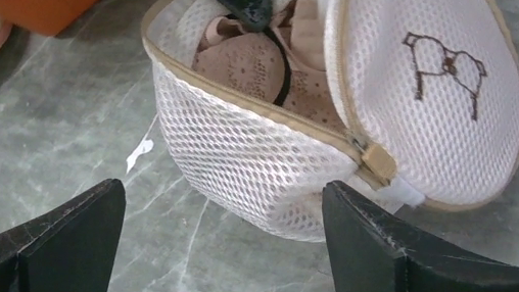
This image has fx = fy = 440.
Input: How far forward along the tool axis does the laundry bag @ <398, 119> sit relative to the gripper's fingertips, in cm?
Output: About 5.9 cm, forward only.
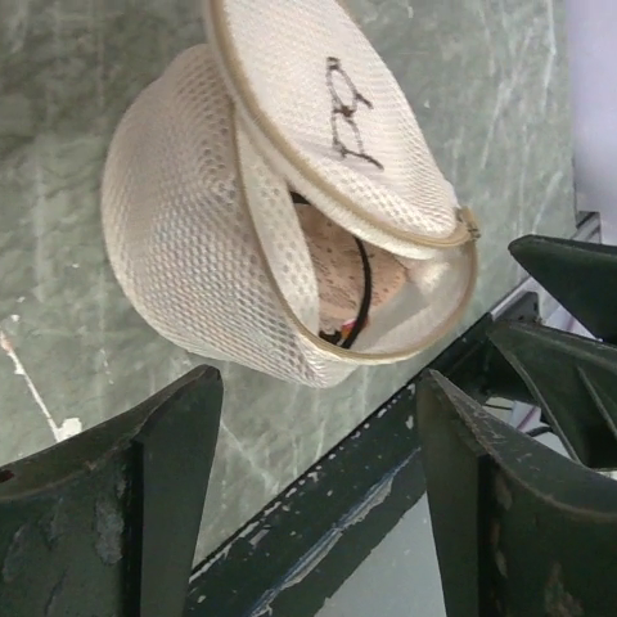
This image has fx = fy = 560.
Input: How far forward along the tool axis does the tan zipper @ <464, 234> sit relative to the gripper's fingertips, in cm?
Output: About 11.2 cm, forward only.
